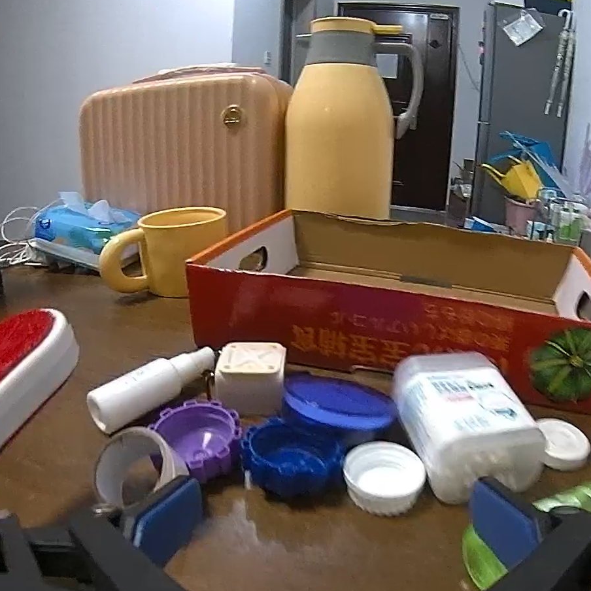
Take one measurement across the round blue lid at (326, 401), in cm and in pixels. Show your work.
Real size ≈ 6.6 cm
Endpoints: (283, 394), (395, 414)
Size in pixels = √((395 − 283)² + (414 − 394)²) = 114 px
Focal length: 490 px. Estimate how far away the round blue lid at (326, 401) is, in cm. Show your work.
Depth = focal length × real size ÷ size in pixels = 490 × 6.6 ÷ 114 = 28.4 cm
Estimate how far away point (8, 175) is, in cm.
301.7
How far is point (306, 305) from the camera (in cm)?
33.8
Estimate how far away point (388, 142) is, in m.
0.569
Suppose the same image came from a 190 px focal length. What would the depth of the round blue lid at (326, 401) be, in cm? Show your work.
Depth = focal length × real size ÷ size in pixels = 190 × 6.6 ÷ 114 = 11.0 cm
